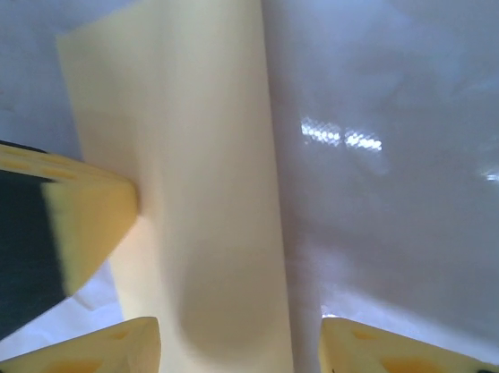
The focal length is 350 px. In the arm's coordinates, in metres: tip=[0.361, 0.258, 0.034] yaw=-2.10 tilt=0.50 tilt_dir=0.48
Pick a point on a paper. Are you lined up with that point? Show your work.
Paper: pixel (167, 80)
Spot straight below the gripper: (270, 296)
Gap right in the image ≈ -0.035 m
Gap up in the image ≈ 0.068 m
Image right, in the arm's axes = (cos(yaw), sin(yaw)) = (cos(-2.10), sin(-2.10)) = (-0.505, -0.863)
Image up, in the arm's axes = (-sin(yaw), cos(yaw)) = (0.863, -0.505)
Move = gap right × image right + gap up × image up = -0.035 × (-0.505, -0.863) + 0.068 × (0.863, -0.505) = (0.076, -0.004) m
Target = tip + move = (0.361, 0.258) + (0.076, -0.004) = (0.437, 0.254) m
Length of the move = √(0.076² + (-0.004)²) = 0.076 m
Lined up (within 0.02 m)? 0.076 ≥ 0.02, so no
